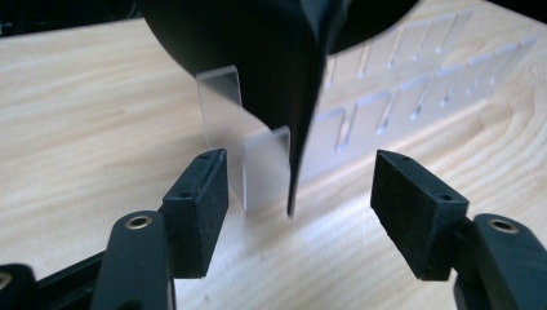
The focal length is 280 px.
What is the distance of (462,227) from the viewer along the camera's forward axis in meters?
0.071

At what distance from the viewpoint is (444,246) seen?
0.072m
